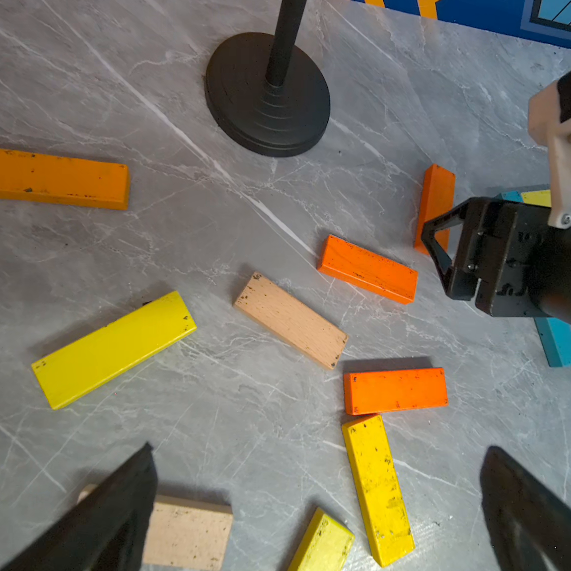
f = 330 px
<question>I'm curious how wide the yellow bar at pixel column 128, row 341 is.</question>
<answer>2.9 centimeters.</answer>
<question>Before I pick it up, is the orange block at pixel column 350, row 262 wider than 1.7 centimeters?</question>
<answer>Yes.</answer>
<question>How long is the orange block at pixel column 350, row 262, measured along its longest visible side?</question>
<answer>8.9 centimeters.</answer>
